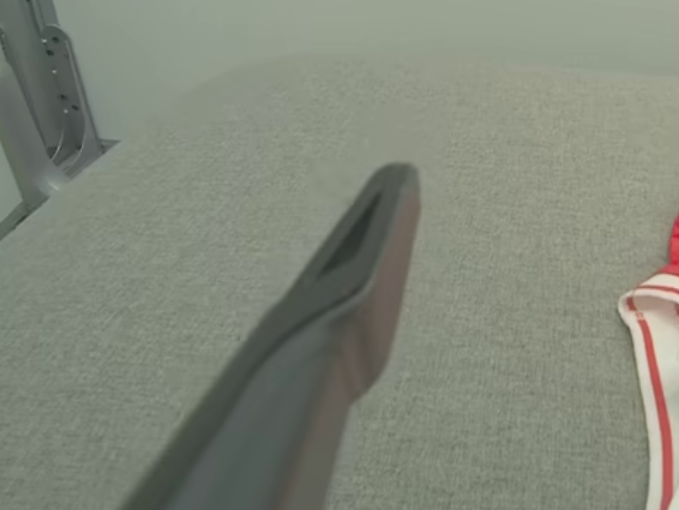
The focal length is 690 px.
What is the depth value of the point at x=510, y=441? Roughly is fine. -> Somewhere near 0.24 m.
How far would I have to move to get from the point at x=233, y=413 to the point at x=127, y=180 in a straight line? Roughly is fine. -> Just about 0.37 m.
Tell me the distance between the point at x=47, y=151 and the point at x=510, y=441. Roughly is fine. -> roughly 0.87 m
how far between the point at x=476, y=127 and the point at x=566, y=370
Roughly is fine. -> Around 0.19 m.
